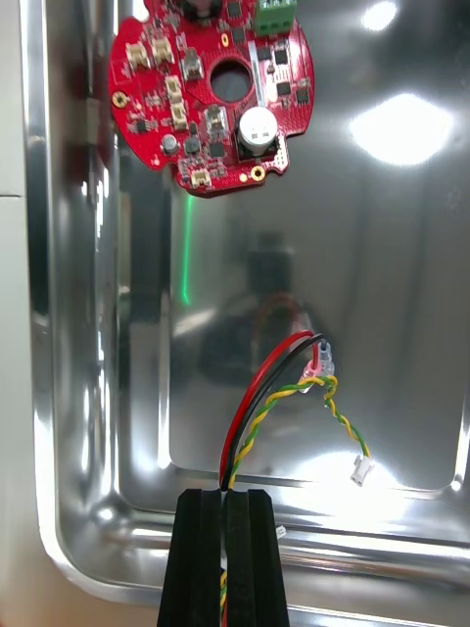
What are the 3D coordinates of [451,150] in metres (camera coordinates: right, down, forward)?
(0.100, -0.073, 0.170)

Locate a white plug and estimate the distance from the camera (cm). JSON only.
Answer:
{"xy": [361, 471], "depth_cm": 19.4}

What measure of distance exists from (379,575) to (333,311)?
13.5cm

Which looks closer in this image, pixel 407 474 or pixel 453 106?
pixel 453 106

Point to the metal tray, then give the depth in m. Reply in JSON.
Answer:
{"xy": [59, 411], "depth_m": 0.180}

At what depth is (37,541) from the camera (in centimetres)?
22.0

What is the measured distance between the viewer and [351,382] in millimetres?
189

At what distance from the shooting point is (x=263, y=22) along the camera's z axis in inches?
6.25

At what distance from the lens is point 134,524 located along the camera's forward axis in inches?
8.24

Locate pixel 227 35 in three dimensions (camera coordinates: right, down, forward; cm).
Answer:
(0.0, -12.0, 16.6)

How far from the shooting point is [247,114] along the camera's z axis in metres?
0.156

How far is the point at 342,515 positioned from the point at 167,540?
0.306ft

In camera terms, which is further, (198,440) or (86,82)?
(198,440)

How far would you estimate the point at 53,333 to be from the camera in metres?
0.171

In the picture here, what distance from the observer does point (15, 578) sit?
0.225 metres

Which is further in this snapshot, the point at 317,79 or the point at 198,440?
the point at 198,440

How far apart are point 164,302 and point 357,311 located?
0.094 meters

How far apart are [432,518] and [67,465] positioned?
0.186 metres

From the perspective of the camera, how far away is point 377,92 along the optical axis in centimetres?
17.1

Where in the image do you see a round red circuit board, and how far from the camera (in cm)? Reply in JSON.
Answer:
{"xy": [211, 93], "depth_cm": 16.9}
